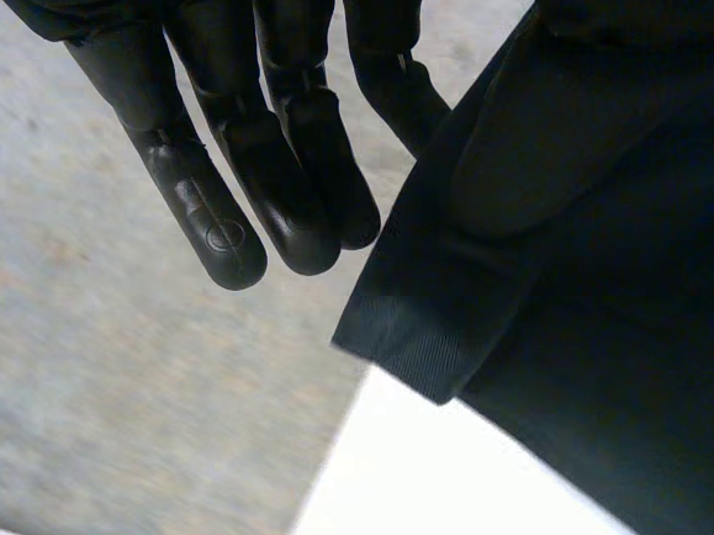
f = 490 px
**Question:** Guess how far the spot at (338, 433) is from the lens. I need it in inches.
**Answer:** Around 25 inches

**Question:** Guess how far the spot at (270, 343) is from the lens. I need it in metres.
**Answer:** Around 0.62 metres

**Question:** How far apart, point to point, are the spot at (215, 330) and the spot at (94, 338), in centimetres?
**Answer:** Around 14 centimetres

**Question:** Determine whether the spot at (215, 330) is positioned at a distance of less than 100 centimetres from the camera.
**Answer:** Yes

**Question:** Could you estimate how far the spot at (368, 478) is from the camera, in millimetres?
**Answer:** Around 506 millimetres

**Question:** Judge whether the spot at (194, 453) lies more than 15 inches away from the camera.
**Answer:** Yes

